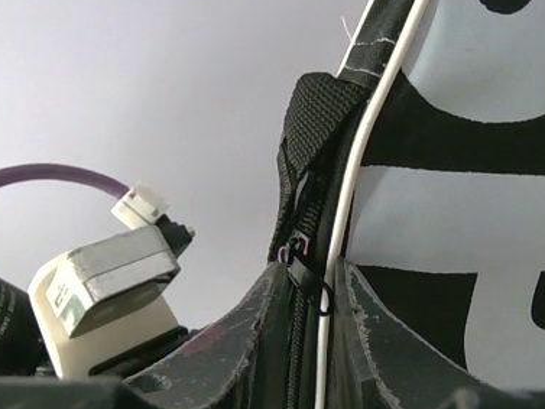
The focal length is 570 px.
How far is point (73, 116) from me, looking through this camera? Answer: 69.4 cm
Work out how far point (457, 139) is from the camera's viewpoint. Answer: 14.3 cm
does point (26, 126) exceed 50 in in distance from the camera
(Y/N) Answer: N
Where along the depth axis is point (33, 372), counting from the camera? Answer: 29.0 cm
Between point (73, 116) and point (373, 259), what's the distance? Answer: 62.2 cm
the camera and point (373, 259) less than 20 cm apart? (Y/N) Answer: Y
